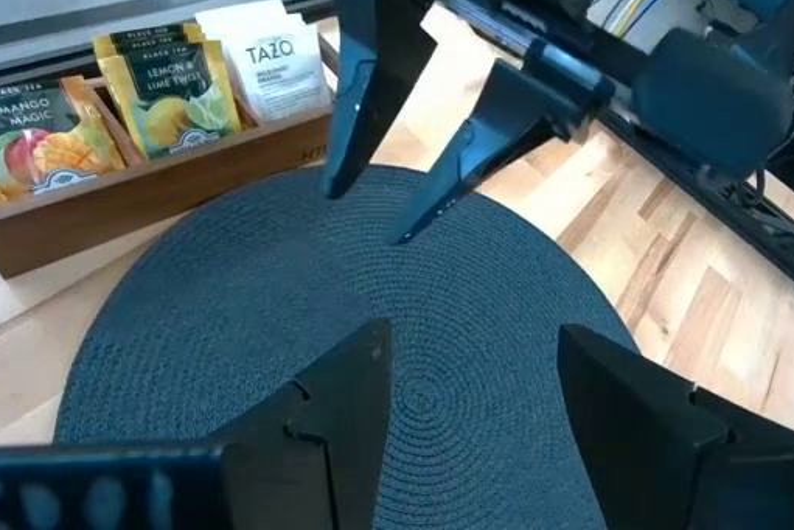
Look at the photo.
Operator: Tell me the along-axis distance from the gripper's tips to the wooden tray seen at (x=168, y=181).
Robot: 199 mm.
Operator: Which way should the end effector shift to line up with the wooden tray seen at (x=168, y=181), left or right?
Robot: Left.
